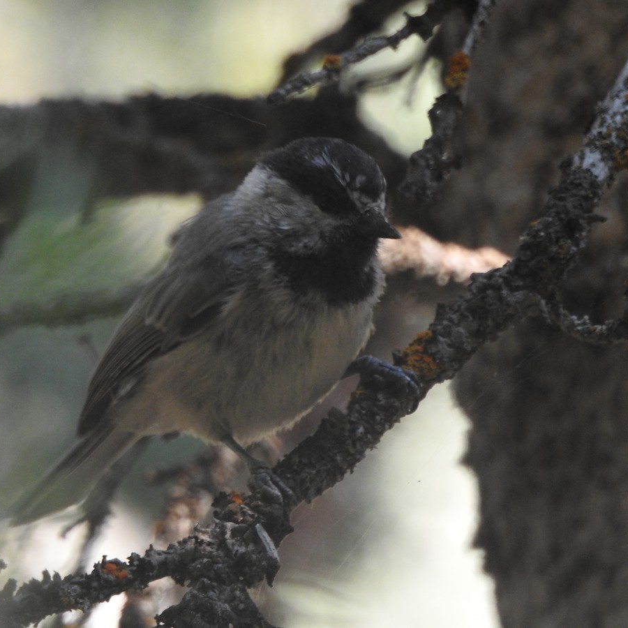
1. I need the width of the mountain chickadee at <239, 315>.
About 1.8 in.
